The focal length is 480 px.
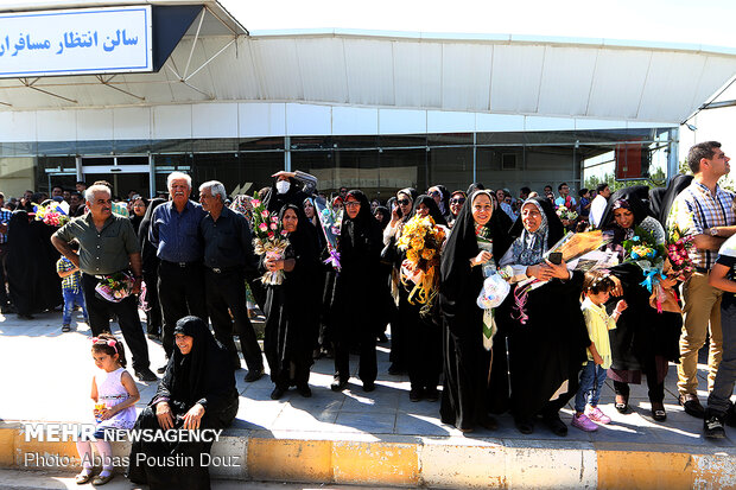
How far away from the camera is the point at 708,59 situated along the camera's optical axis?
12859 millimetres

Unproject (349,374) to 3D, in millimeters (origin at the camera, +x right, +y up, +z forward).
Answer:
(-186, -1310, 4875)

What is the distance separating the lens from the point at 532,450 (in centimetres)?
331

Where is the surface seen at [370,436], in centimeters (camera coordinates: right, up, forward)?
(2, -141, 354)

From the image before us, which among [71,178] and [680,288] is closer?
[680,288]

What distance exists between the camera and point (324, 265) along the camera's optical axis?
4766 mm

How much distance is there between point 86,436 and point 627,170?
13.6 m

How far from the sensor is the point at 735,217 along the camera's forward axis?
12.5 ft

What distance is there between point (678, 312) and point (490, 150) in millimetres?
10339

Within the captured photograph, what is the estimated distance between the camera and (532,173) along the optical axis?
13516mm

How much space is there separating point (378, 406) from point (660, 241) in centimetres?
265

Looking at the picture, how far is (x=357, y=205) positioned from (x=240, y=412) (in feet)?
6.69

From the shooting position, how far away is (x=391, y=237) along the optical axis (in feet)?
15.3

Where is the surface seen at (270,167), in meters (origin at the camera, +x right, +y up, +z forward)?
(-2.96, 2.33, 14.53)

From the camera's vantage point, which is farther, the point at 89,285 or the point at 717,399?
the point at 89,285

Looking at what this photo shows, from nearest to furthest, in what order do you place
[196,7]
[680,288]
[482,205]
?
[482,205] < [680,288] < [196,7]

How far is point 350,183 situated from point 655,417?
1139 cm

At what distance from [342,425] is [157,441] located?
4.35 feet

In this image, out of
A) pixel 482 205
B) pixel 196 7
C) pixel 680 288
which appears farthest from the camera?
pixel 196 7

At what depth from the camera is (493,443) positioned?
3383mm

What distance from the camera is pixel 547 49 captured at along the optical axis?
13.1m

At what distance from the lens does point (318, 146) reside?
46.4 ft

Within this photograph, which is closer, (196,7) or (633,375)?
(633,375)
